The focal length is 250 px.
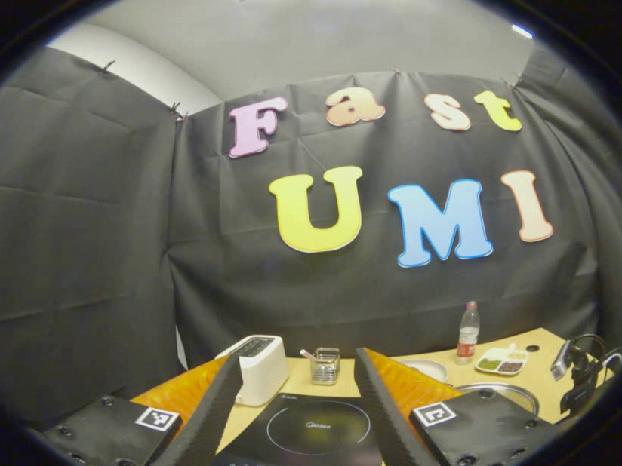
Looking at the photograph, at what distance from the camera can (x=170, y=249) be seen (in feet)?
3.179

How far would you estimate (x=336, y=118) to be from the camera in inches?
36.73

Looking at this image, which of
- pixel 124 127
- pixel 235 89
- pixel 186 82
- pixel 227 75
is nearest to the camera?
pixel 124 127

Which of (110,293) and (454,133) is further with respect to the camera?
(454,133)

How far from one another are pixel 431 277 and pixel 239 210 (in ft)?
2.597

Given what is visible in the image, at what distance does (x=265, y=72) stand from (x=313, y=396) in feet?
9.571

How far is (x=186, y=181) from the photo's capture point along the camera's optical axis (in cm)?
103.2

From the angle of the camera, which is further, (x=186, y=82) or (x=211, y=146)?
(x=186, y=82)

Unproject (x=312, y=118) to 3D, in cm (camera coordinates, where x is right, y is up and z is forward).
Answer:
(1.8, 57.2, 94.8)

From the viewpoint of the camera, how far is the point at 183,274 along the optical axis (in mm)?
946

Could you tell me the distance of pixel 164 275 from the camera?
886 mm

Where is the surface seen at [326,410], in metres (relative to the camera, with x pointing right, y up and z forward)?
(0.047, -0.458, 0.410)

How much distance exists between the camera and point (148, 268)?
0.809 m

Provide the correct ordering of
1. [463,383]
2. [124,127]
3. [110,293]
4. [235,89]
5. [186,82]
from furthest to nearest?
[235,89]
[186,82]
[124,127]
[110,293]
[463,383]

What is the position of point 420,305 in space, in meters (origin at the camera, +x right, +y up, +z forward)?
(0.396, -0.282, 0.761)

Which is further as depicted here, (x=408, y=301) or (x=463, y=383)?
(x=408, y=301)

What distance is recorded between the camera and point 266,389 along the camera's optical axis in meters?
0.511

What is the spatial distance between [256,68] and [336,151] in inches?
79.59

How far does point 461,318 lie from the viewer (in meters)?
0.710

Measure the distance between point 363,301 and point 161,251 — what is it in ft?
2.847

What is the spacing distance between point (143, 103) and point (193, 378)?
1.461m

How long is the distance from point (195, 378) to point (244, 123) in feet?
3.897

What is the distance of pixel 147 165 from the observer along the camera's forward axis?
3.016ft
